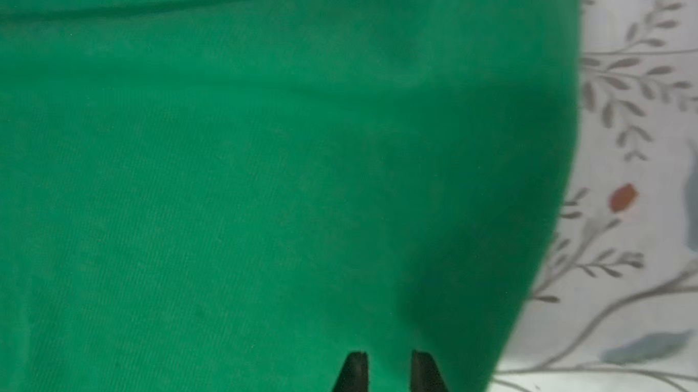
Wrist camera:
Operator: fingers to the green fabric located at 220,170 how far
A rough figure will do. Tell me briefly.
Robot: The distance from the fingertips to the green fabric located at 220,170 is 8 cm.
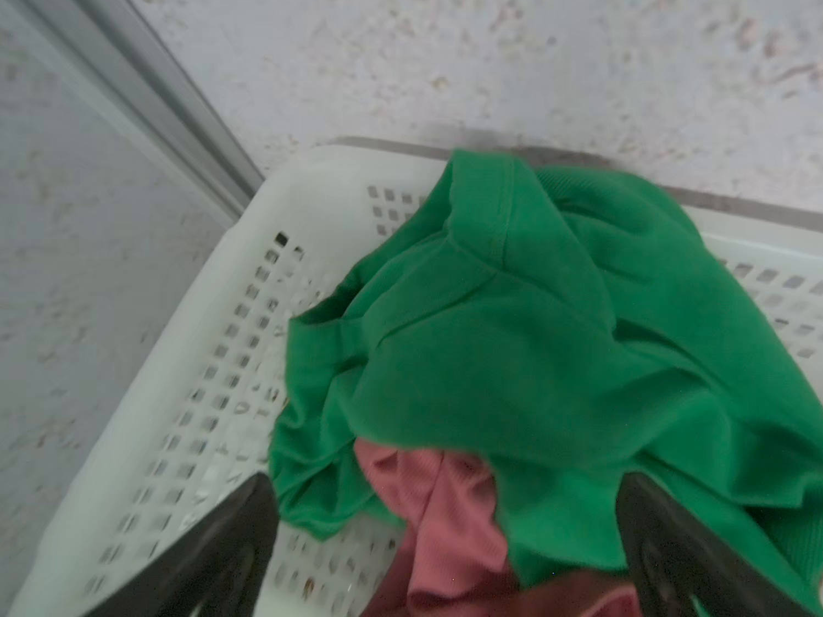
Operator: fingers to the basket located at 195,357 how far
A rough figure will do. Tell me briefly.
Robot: The distance from the fingertips to the basket located at 195,357 is 14 cm.
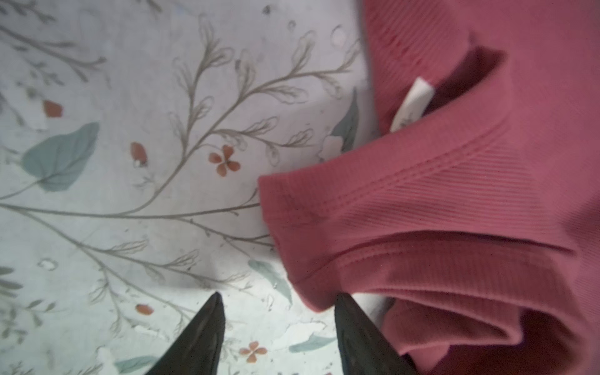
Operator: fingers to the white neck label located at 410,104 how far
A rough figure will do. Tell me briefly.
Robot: The distance from the fingertips to the white neck label located at 410,104 is 10 cm.
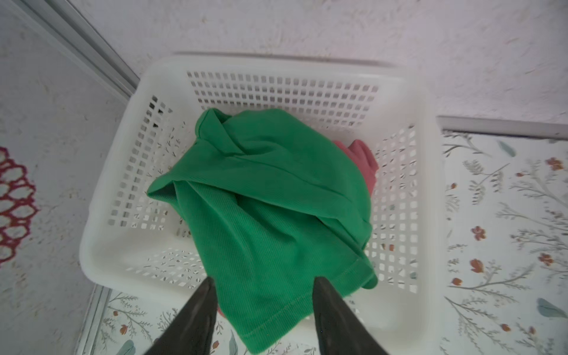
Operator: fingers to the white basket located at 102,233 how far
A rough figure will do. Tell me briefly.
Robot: The distance from the fingertips to the white basket located at 102,233 is 22 cm.
